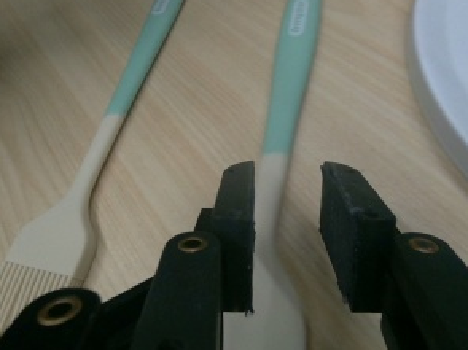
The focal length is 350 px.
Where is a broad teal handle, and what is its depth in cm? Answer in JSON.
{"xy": [298, 37], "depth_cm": 15.3}
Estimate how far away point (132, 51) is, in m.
0.170
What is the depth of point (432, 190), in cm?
12.3
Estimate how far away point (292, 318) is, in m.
0.111
